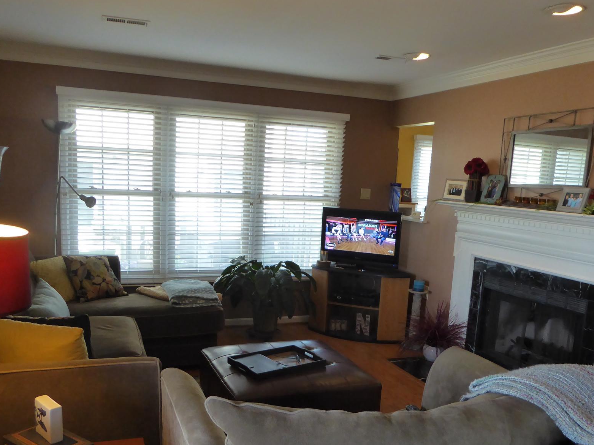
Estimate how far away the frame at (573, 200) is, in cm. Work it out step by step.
Edge pixels: (556, 210), (590, 189)
Real size ≈ 25.1 cm
Size in the image = sqrt((590 - 556)^2 + (210 - 189)^2) = 40 px
Focal length ≈ 560 px
Distance = focal length * real size / size in the image = 560 * 25.1 / 40 = 351.4 cm
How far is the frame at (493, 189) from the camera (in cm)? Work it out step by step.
Edge pixels: (493, 174), (493, 204)
Real size ≈ 22.4 cm
Size in the image = 204 - 174 = 30 px
Distance = focal length * real size / size in the image = 560 * 22.4 / 30 = 418.1 cm
